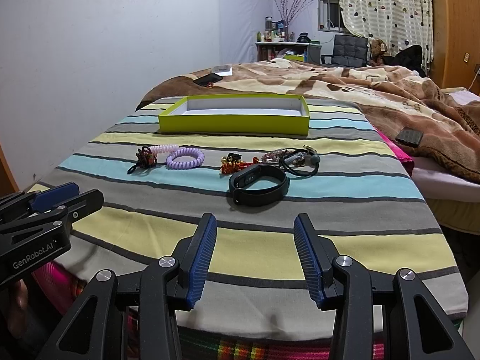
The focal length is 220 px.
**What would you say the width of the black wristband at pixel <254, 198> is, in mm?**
62 mm.

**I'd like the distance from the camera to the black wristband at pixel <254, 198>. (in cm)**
21.2 cm.

